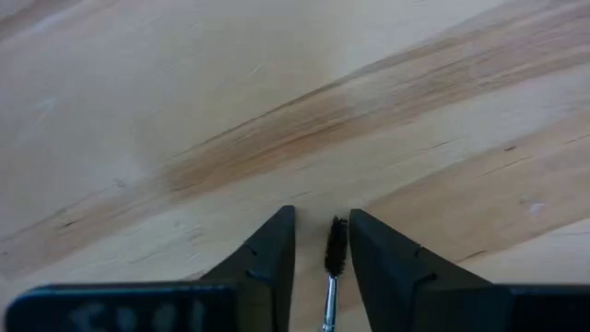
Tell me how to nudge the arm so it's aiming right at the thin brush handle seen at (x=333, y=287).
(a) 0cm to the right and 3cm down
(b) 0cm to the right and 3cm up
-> a
